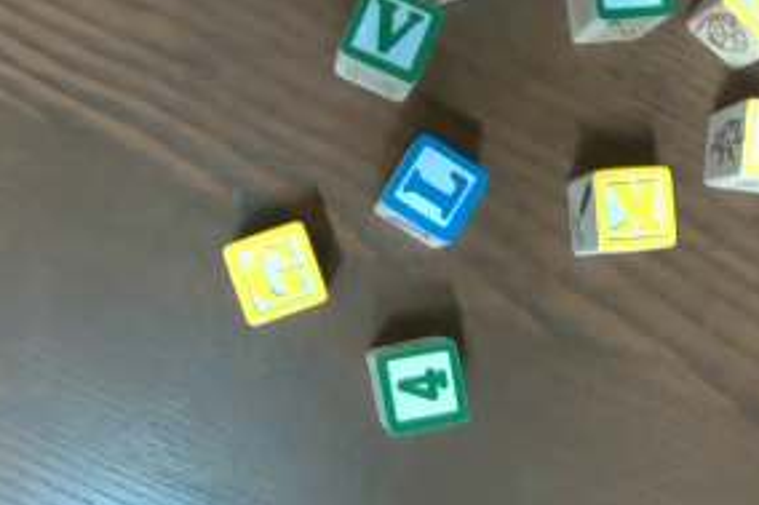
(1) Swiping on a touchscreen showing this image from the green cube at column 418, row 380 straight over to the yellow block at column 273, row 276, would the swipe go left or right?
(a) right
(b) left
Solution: b
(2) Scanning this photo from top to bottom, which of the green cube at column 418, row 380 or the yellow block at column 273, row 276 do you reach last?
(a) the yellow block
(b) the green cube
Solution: b
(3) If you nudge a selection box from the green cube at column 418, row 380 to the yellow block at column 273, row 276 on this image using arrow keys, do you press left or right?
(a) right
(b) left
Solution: b
